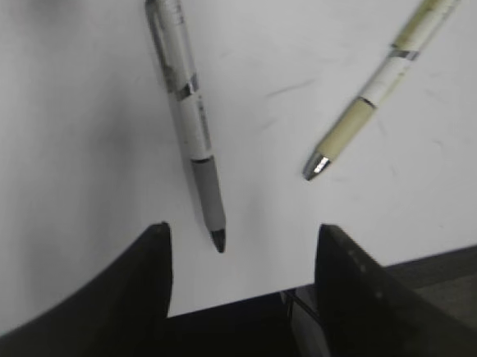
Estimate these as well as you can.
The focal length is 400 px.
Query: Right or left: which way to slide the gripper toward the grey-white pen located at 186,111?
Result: Left
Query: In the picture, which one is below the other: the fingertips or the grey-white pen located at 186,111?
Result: The fingertips
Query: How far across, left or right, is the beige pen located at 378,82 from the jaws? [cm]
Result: Right: 8 centimeters
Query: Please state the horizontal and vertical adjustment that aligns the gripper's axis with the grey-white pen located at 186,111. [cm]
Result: Left: 3 centimeters, up: 2 centimeters
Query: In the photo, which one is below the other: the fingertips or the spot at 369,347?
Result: The spot at 369,347
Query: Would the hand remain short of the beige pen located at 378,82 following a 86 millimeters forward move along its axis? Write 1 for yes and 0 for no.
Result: 1
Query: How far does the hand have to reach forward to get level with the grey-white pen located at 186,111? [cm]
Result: Approx. 9 centimeters
